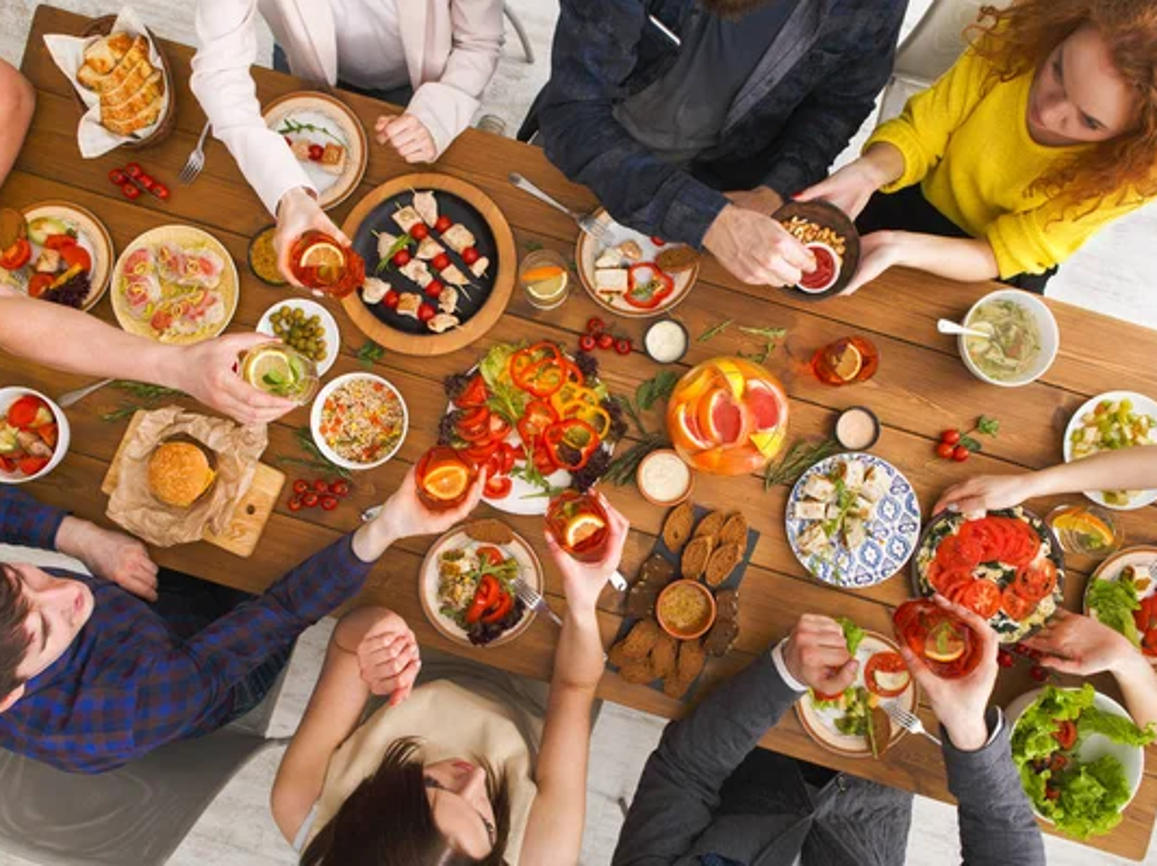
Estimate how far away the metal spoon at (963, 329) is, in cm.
184.3
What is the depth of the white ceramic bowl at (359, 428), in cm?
183.7
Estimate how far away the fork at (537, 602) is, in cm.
181.7
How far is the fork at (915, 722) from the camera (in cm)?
178.1
